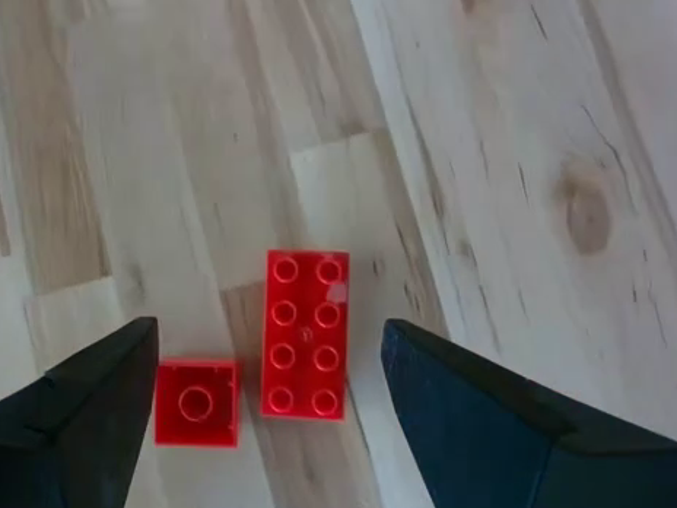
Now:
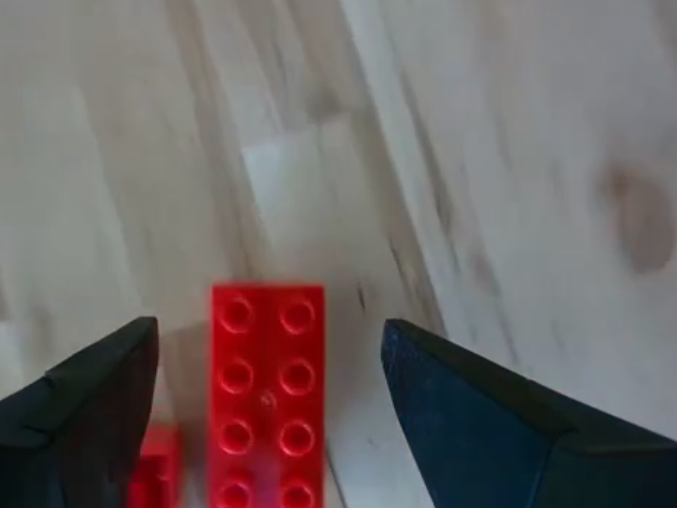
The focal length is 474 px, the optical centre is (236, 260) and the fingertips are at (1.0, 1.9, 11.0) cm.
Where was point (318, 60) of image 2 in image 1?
[347, 90]
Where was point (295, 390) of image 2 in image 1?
[326, 324]
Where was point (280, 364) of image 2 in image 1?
[315, 306]
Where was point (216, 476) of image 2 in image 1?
[267, 383]
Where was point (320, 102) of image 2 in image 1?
[348, 122]
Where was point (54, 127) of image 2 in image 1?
[151, 133]
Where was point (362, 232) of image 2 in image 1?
[377, 219]
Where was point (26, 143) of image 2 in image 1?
[131, 145]
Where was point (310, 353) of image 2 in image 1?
[337, 299]
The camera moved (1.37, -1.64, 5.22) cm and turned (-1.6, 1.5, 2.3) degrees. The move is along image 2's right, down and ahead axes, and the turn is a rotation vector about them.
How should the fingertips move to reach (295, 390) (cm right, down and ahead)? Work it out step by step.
Same point in image 1: (326, 324)
Lens distortion: small
Corrected for the turn = (326, 324) rotated by (1.6, -1.5, -2.3) degrees = (315, 307)
Disparity in y = 307 - 390 = -83 px
Pixels from centre = 307 - 260 = 47 px
Depth = (focal length × move down - pixels from centre × move ahead) / disparity = (474 × (-1.64) - 47 × 5.22) / (-83) = (-777.36 - 245.34) / (-83) = -1022.7 / (-83) = 12.3 cm
Right of the camera = (x - centre x) × depth / focal length = (295 - 236) × 12.3 / 474 = 1.5 cm
Down from the camera = (y - centre y) × depth / focal length = (390 - 260) × 12.3 / 474 = 3.4 cm
From the fingertips = (right, down, depth) - fingertips = (1.5, 3.4, 12.3) - (1.0, 1.9, 11.0) = (0.5, 1.5, 1.3) cm
Would closing now pinch that exact spot? no
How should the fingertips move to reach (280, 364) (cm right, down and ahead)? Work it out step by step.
Same point in image 1: (315, 306)
Lens distortion: small
Corrected for the turn = (315, 306) rotated by (1.6, -1.5, -2.3) degrees = (304, 290)
Disparity in y = 290 - 364 = -74 px
Pixels from centre = 290 - 260 = 30 px
Depth = (focal length × move down - pixels from centre × move ahead) / disparity = (474 × (-1.64) - 30 × 5.22) / (-74) = (-777.36 - 156.6) / (-74) = -933.96 / (-74) = 12.6 cm
Right of the camera = (x - centre x) × depth / focal length = (280 - 236) × 12.6 / 474 = 1.2 cm
Down from the camera = (y - centre y) × depth / focal length = (364 - 260) × 12.6 / 474 = 2.8 cm
From the fingertips = (right, down, depth) - fingertips = (1.2, 2.8, 12.6) - (1.0, 1.9, 11.0) = (0.2, 0.9, 1.6) cm
Would closing now pinch that exact spot? maybe
